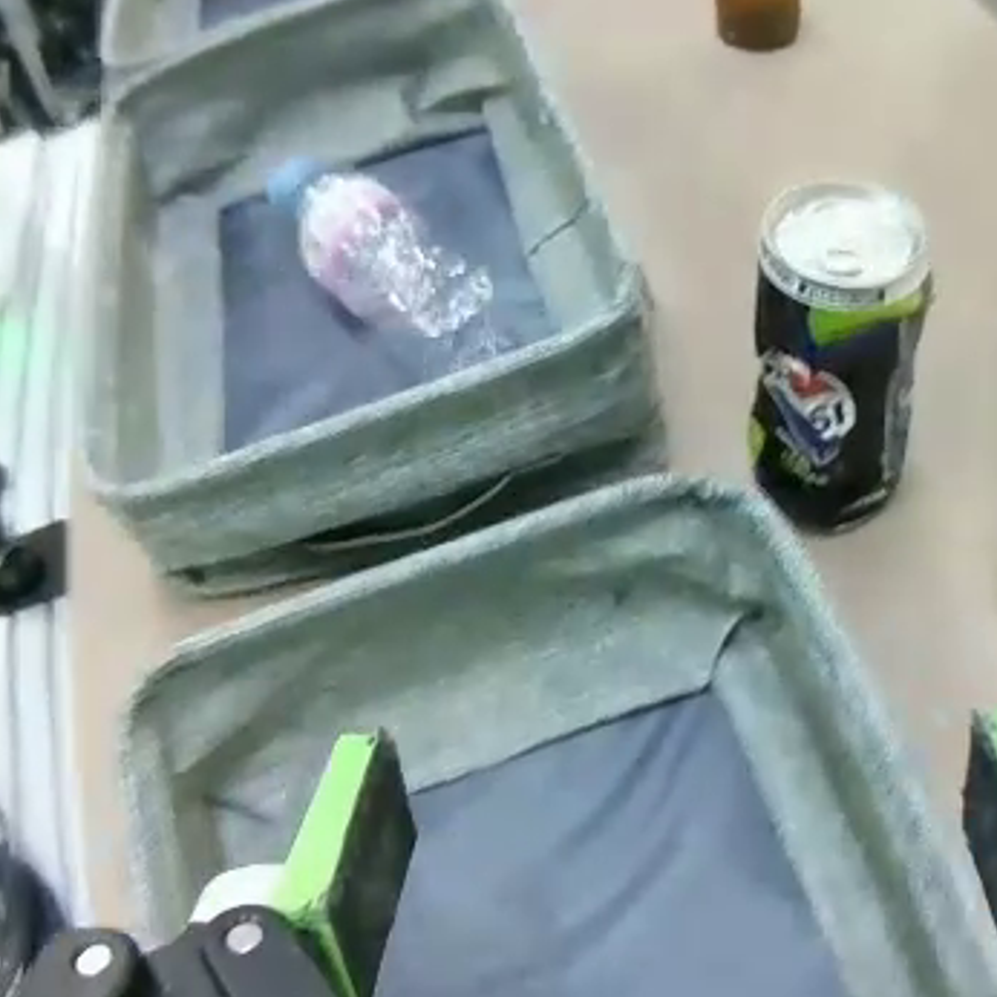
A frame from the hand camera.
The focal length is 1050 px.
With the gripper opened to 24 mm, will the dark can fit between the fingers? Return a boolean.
false

